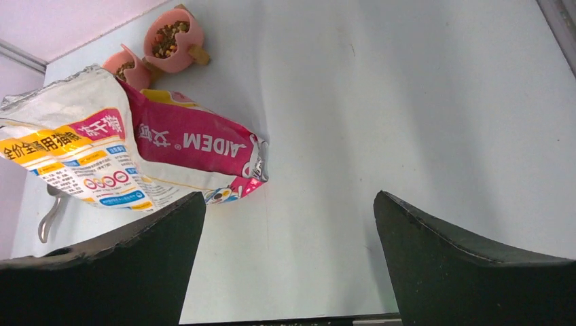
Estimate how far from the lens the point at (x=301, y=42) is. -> About 518 mm.
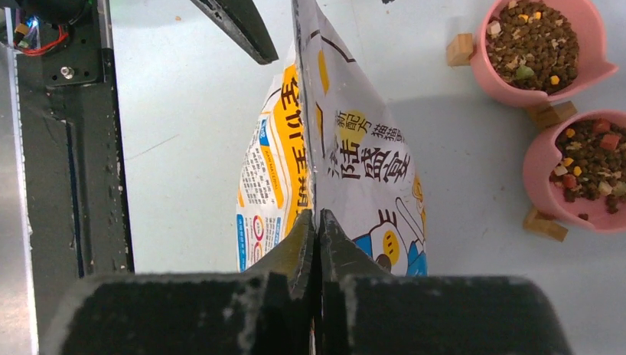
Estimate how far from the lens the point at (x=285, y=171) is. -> About 190 mm.
